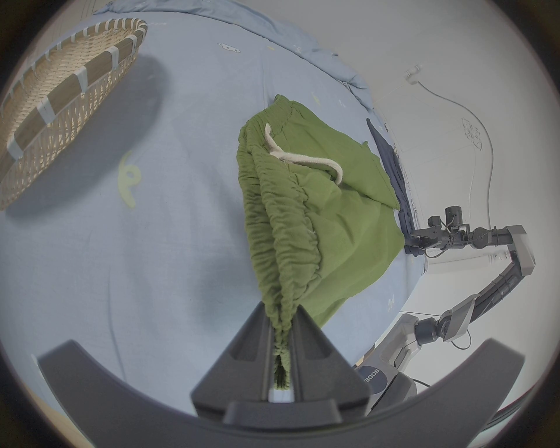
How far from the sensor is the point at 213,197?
133 mm

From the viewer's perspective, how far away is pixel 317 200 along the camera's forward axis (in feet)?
0.366

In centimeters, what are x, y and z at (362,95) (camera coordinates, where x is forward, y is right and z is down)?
(61.7, 45.5, -71.5)

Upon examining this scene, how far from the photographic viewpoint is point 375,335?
9.31 inches

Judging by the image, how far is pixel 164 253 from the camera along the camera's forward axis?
0.329 feet

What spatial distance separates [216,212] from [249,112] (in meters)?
0.153

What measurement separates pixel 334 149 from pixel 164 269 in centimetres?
27.2

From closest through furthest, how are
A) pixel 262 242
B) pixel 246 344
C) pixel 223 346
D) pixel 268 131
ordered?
pixel 246 344
pixel 262 242
pixel 223 346
pixel 268 131

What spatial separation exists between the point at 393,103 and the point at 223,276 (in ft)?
4.883

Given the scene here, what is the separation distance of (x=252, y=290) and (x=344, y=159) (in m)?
0.243

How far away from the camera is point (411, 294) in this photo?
1.460 ft

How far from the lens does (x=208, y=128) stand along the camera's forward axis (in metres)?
0.141

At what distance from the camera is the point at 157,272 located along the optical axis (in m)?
0.094

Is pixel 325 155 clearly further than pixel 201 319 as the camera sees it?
Yes

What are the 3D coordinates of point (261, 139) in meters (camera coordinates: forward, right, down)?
(0.144, -0.020, -0.088)

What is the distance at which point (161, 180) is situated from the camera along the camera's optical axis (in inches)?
4.26

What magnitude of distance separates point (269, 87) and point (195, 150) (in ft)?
0.687

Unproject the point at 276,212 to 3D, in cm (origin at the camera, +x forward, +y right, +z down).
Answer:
(8.3, -0.2, -0.6)

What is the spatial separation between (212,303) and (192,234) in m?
0.061

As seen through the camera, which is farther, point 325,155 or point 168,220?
point 325,155

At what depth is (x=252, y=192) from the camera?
0.309 ft

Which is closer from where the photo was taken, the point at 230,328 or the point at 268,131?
the point at 230,328

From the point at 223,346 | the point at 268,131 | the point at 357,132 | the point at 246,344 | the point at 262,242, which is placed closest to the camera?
the point at 246,344
